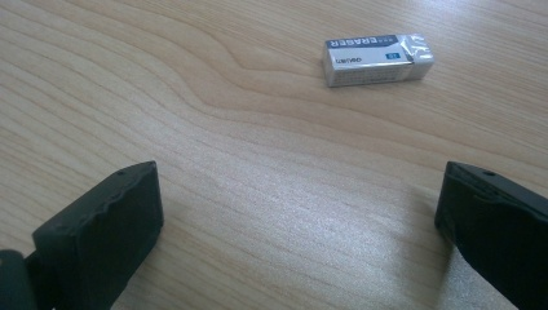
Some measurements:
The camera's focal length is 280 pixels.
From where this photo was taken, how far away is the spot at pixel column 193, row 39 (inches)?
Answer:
The spot at pixel column 193, row 39 sits about 5.3 inches away.
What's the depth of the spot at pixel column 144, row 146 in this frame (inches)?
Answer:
It's roughly 4.3 inches from the lens.
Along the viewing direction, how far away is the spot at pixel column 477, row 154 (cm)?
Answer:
Looks like 10.7 centimeters.
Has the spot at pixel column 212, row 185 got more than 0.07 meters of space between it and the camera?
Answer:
yes
